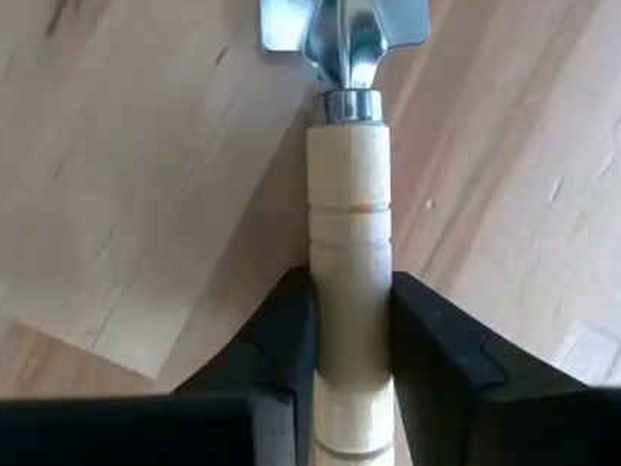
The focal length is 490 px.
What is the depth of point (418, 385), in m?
0.077
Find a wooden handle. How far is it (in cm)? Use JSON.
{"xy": [349, 147], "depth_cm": 8.8}
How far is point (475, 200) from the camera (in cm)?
10.7
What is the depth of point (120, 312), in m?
0.093
